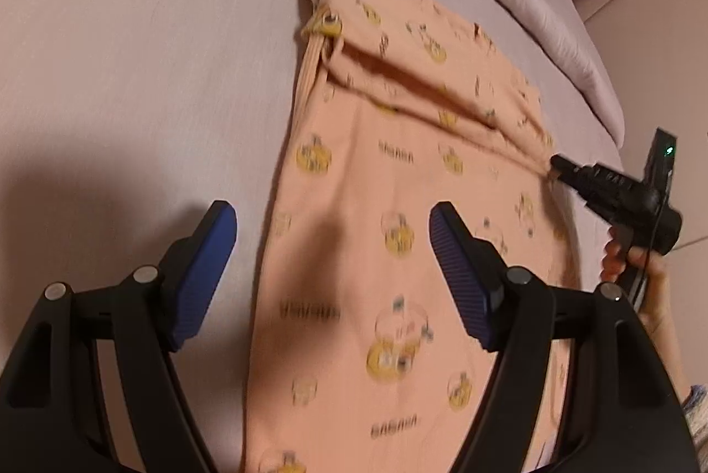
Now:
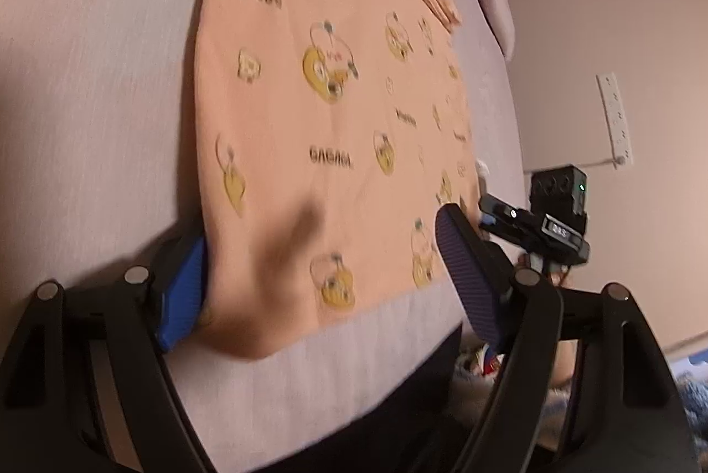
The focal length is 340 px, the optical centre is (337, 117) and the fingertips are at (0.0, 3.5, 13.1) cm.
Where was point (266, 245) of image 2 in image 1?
out of view
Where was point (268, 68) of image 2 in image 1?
[326, 382]
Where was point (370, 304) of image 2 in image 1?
out of view
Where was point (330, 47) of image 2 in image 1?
[401, 322]
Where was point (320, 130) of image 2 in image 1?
[384, 409]
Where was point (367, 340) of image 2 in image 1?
out of view
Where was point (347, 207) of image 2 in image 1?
[409, 458]
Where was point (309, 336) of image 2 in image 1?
out of view
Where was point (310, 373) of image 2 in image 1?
out of view
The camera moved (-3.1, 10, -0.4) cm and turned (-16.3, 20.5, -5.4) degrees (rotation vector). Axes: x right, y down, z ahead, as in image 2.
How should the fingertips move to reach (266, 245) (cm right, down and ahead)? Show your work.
Same point in image 1: out of view, so can't triangulate
Estimated depth ≈ 11.6 cm
Right of the camera ≈ -2.6 cm
Down from the camera ≈ 4.7 cm
From the fingertips = (right, down, depth) - fingertips = (-2.6, 4.7, 11.6) - (0.0, 3.5, 13.1) = (-2.6, 1.2, -1.5) cm
Between the fingers? maybe
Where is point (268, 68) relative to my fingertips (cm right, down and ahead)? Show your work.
Same point in image 1: (326, 382)
Lens distortion: too large to triangulate
Estimated depth ≈ 13.9 cm
Right of the camera = (x - centre x) * depth / focal length = (268 - 337) * 13.9 / 340 = -2.8 cm
Down from the camera = (y - centre y) * depth / focal length = (68 - 117) * 13.9 / 340 = -2.0 cm
From the fingertips = (right, down, depth) - fingertips = (-2.8, -2.0, 13.9) - (0.0, 3.5, 13.1) = (-2.8, -5.5, 0.8) cm
Between the fingers? no
